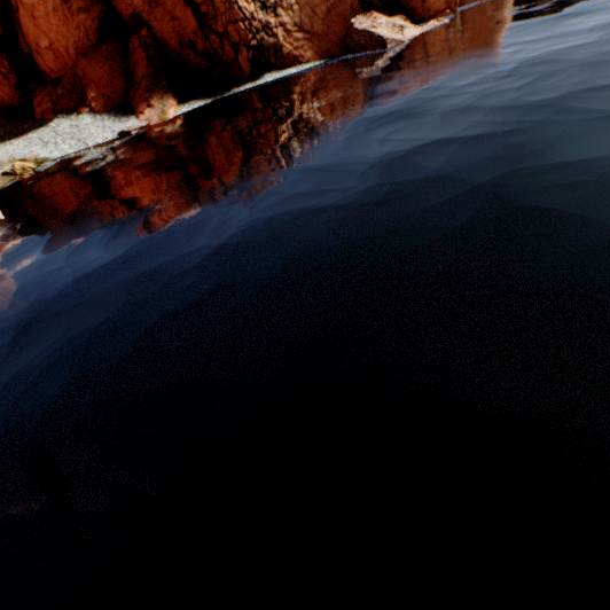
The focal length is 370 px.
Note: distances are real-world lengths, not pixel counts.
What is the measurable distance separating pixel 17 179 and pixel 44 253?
20.7 m

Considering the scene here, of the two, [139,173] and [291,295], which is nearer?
[291,295]

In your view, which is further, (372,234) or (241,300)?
(372,234)

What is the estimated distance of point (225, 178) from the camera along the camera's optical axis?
740 inches

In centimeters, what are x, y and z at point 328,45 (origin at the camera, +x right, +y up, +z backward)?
(248, 2724, -3867)

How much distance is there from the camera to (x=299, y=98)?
2846 centimetres

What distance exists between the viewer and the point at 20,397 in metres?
9.78

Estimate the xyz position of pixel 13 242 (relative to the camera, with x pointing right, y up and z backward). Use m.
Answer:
(-15.22, 3.29, -19.49)

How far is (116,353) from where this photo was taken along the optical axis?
10133mm

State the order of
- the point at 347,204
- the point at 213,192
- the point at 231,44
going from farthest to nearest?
the point at 231,44, the point at 213,192, the point at 347,204

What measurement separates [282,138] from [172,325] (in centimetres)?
1541

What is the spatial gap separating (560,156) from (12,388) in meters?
18.2

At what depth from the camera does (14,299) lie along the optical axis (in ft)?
46.6

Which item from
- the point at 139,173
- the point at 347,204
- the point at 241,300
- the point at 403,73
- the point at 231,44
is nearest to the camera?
the point at 241,300

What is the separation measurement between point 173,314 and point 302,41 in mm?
39424

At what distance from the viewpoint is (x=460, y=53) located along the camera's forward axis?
26541mm

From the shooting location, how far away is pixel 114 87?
38.4 m

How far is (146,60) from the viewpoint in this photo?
122ft

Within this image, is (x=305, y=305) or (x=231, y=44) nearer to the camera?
(x=305, y=305)

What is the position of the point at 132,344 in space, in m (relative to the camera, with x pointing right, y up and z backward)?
(-4.78, -1.08, -10.26)

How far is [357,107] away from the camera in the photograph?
22517mm

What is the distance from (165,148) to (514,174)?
77.1 ft

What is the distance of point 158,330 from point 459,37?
3550 centimetres
